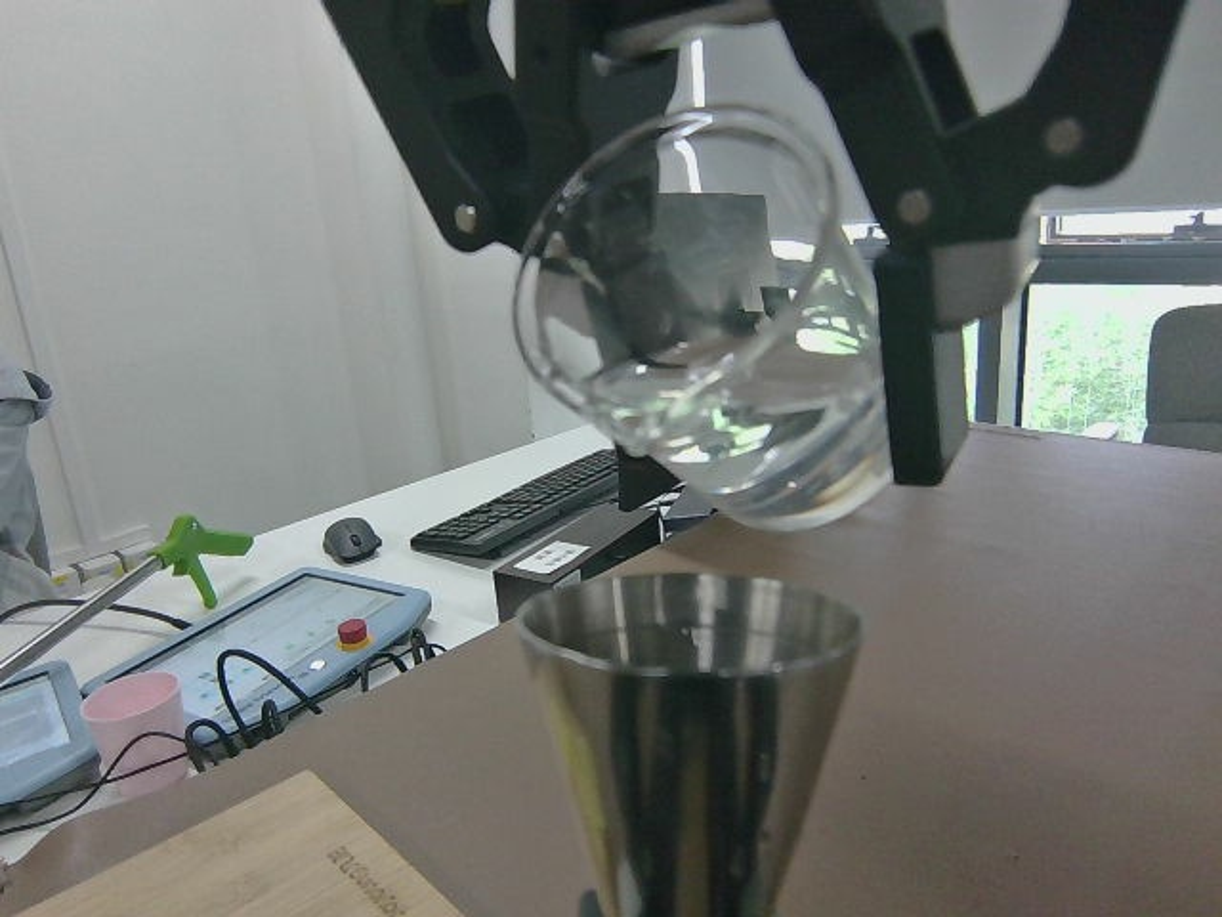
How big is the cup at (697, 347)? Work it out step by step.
Actual size ≈ 8.7 cm
Edge pixels: (677, 113), (711, 503)
Size in the image = √((711 - 677)² + (503 - 113)²) = 391 px
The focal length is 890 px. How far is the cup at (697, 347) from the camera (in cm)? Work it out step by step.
Depth = focal length · actual size / size in the image = 890 · 8.7 / 391 = 19.8 cm
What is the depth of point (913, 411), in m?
0.18
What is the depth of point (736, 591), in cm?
16.3
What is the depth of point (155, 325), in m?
2.35
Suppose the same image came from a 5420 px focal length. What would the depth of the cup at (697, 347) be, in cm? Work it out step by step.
Depth = focal length · actual size / size in the image = 5420 · 8.7 / 391 = 120.6 cm
